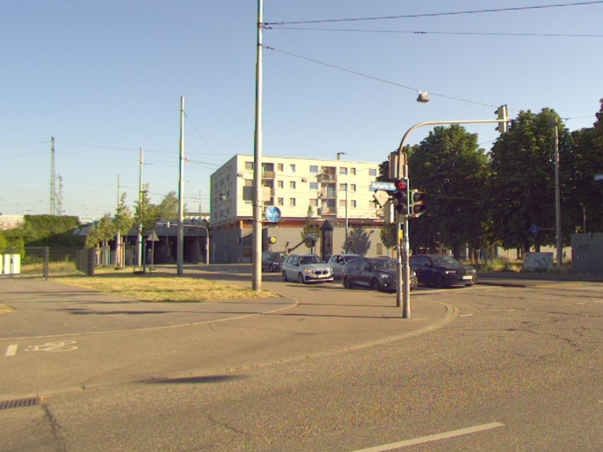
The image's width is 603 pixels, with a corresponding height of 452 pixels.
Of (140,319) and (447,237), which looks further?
(447,237)

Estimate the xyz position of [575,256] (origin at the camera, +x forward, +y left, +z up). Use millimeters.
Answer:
(35833, -17951, -1959)

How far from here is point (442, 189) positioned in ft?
173

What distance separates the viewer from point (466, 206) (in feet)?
176

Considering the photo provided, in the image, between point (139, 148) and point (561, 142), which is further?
point (139, 148)

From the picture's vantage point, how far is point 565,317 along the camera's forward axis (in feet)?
37.9

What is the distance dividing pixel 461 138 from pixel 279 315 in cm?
4496

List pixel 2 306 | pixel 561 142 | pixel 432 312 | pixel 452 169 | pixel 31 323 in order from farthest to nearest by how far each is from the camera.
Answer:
pixel 452 169, pixel 561 142, pixel 2 306, pixel 432 312, pixel 31 323

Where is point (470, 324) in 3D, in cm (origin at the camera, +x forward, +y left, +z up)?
(1121, -339, -191)

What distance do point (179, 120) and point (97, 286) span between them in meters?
14.8

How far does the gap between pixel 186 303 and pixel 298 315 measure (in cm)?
395

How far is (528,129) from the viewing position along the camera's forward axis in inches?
1836

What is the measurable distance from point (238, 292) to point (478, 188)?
40.4 meters

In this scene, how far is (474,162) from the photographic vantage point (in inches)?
2065

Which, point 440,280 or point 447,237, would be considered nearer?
point 440,280

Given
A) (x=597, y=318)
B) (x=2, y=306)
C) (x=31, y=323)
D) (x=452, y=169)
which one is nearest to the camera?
(x=597, y=318)

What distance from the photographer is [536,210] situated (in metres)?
49.0

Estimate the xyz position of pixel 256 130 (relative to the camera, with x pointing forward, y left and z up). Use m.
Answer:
(21.49, 1.57, 3.35)

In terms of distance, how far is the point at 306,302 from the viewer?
1564 centimetres

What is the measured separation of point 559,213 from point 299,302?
38400 millimetres

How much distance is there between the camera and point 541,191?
4860 centimetres

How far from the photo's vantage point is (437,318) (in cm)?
1247

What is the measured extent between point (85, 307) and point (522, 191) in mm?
40117
